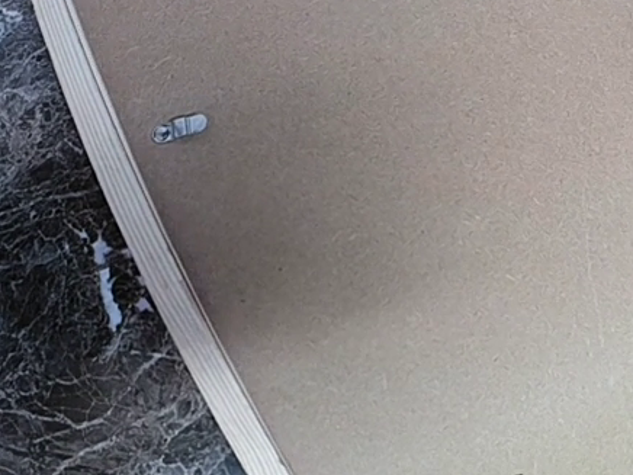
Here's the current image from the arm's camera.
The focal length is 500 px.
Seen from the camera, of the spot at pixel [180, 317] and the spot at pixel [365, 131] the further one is the spot at pixel [365, 131].
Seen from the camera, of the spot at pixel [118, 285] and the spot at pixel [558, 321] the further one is the spot at pixel [558, 321].
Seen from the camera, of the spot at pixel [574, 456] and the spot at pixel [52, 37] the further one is the spot at pixel [574, 456].
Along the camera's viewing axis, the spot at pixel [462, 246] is 9.3in out.
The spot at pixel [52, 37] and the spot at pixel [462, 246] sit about 8.7in from each other.
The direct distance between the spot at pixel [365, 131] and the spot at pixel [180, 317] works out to 4.7in.
